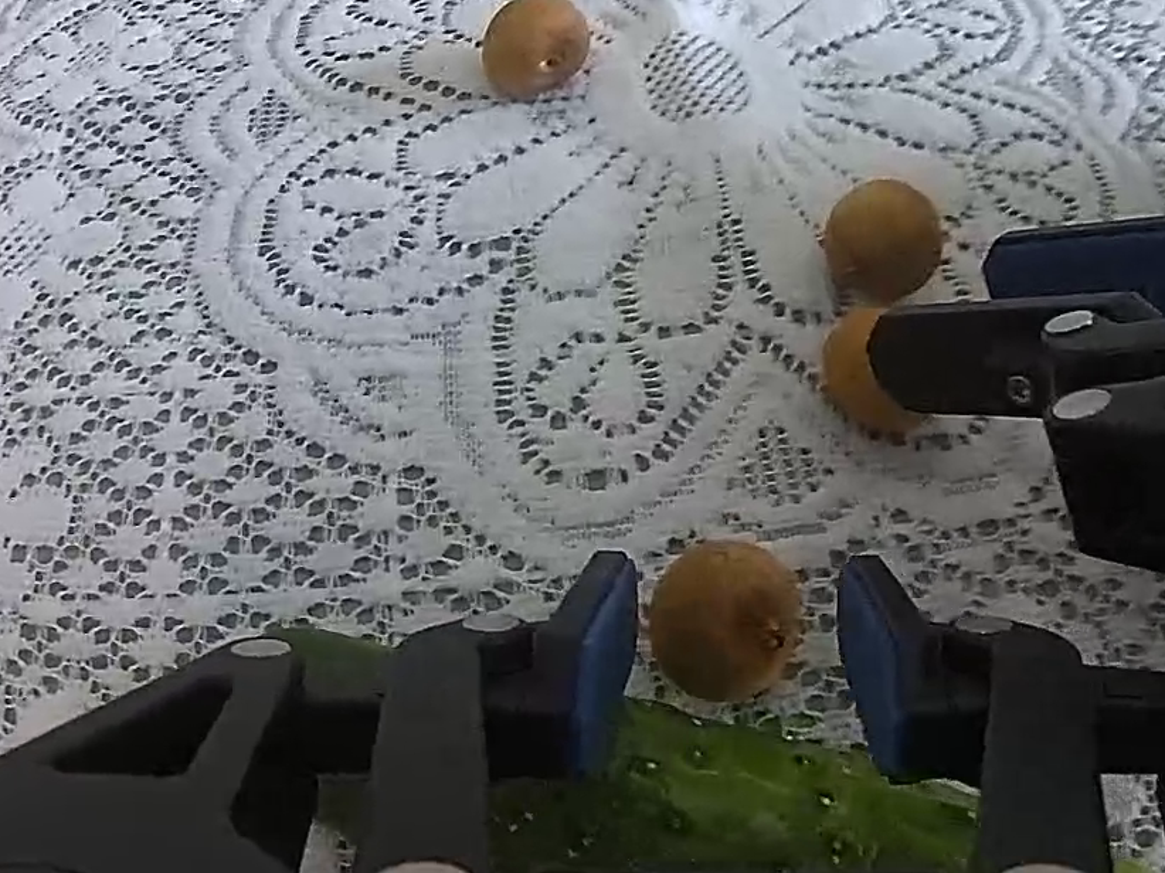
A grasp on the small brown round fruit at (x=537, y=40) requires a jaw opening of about 2.9 centimeters.
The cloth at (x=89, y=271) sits 21.6 centimeters from the camera.
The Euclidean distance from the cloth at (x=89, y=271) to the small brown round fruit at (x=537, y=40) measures 12.3 centimeters.
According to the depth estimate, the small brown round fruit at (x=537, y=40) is 24.9 centimeters from the camera.
